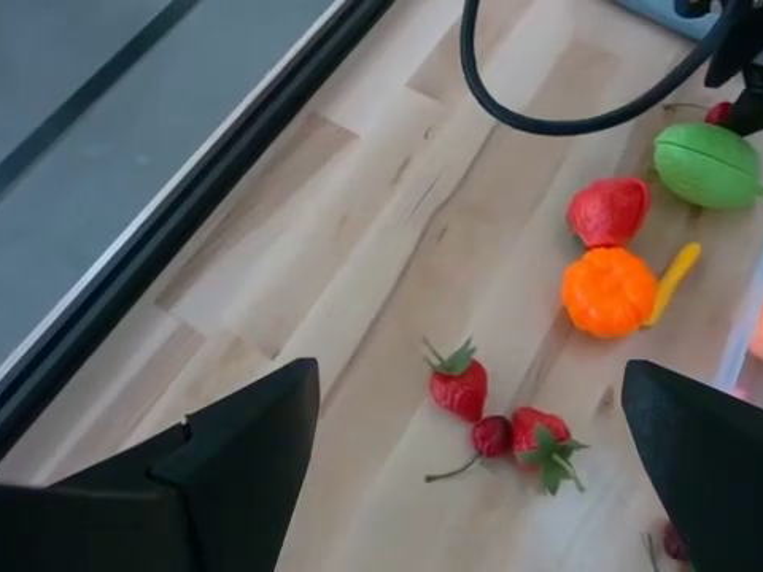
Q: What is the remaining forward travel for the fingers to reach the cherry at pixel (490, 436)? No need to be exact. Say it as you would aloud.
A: Five inches.
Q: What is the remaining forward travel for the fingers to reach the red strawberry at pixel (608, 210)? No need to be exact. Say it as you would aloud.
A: Eight inches.
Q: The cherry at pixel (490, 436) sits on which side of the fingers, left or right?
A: Right.
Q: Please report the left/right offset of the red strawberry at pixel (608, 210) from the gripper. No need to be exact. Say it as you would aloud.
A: Four inches to the right.
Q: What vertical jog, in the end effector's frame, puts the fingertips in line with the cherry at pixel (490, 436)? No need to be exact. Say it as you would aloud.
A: Four inches down.
